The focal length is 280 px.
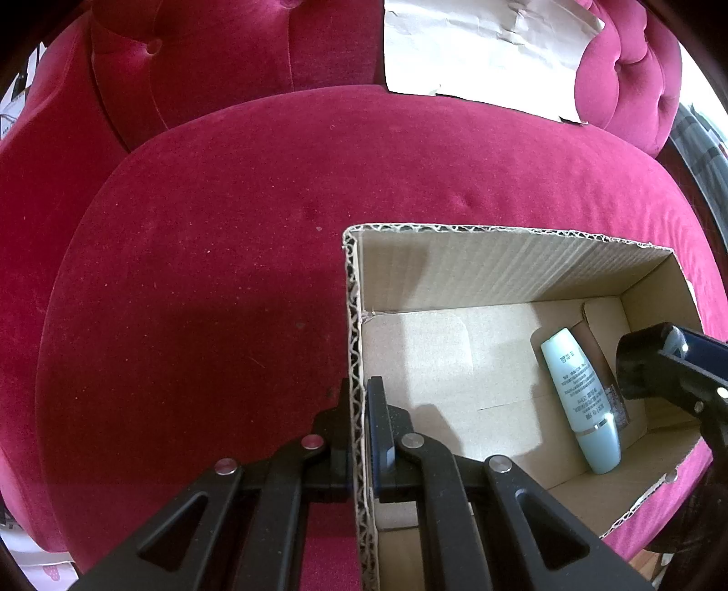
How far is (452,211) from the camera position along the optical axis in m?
0.170

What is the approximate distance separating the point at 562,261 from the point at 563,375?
0.184 feet

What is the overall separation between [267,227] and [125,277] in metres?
0.120

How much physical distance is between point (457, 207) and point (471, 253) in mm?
91

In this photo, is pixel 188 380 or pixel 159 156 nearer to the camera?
pixel 188 380

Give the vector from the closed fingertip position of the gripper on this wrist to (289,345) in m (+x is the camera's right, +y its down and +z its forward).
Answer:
(-0.036, -0.018, 0.007)

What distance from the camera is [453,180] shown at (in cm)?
18.1

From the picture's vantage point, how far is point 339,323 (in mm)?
142

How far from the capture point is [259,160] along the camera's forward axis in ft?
0.628

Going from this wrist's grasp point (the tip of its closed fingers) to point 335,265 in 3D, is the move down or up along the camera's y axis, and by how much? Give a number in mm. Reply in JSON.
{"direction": "up", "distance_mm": 61}

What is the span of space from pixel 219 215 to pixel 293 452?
0.543 ft

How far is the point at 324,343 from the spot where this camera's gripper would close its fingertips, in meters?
0.028

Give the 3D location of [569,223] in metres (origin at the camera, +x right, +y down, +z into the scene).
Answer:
(0.167, -0.071, 0.172)

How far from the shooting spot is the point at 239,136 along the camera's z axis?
20.9 cm

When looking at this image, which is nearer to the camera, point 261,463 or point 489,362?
point 261,463

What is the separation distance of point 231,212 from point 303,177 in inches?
2.23

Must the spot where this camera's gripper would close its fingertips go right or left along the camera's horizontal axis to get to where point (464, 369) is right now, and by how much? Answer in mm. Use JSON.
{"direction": "right", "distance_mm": 52}

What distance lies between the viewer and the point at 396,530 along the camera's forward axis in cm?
10.3

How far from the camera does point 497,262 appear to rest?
0.340ft

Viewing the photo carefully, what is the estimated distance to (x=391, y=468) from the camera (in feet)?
0.227

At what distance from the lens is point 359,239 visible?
0.088 m

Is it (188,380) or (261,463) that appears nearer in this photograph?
(261,463)

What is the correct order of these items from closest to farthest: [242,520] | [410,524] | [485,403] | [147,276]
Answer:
[242,520], [410,524], [485,403], [147,276]

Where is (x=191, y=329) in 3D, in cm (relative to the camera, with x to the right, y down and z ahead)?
(-9.7, 1.0, 13.9)

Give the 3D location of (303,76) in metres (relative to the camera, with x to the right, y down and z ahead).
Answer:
(-0.070, -0.285, 0.244)

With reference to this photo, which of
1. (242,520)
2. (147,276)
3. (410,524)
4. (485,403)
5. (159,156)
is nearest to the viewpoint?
(242,520)

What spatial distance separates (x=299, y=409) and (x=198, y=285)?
3.78 inches
